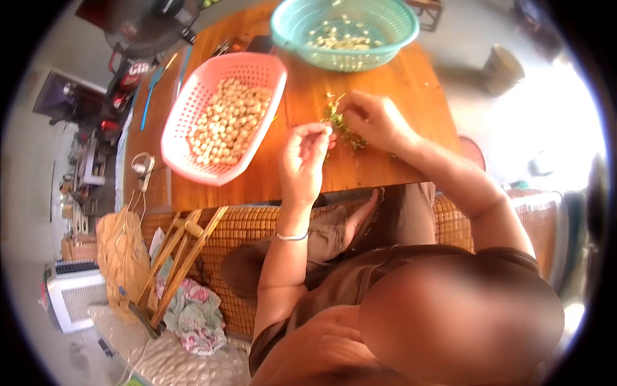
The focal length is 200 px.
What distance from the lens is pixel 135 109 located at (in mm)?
960

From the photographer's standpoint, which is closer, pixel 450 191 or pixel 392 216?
pixel 450 191

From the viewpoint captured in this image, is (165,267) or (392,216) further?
(165,267)

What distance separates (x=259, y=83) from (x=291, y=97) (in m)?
0.08

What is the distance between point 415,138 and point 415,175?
80 mm

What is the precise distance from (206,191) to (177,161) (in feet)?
0.32

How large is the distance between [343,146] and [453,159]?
0.19 metres

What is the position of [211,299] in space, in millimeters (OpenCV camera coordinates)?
(-359, 404, 663)

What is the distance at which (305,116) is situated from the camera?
0.35 metres

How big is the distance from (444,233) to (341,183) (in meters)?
0.43

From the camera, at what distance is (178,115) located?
366 mm

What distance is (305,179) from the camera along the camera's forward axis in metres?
0.28

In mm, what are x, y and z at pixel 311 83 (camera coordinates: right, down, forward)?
(20, -236, 352)

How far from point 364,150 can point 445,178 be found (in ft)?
0.50

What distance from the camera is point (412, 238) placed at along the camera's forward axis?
1.447ft

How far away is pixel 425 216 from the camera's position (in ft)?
1.47

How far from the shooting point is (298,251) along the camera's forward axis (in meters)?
0.37

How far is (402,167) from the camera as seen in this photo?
31.2 cm

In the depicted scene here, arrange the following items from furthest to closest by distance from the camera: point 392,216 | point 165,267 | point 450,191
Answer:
point 165,267, point 392,216, point 450,191

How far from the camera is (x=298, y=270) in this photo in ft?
1.26

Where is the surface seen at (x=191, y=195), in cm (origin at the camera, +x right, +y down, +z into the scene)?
(-25.9, -1.1, 41.8)

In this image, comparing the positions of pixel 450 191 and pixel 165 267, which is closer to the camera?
pixel 450 191

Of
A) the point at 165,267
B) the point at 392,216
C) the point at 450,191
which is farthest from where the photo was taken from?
the point at 165,267
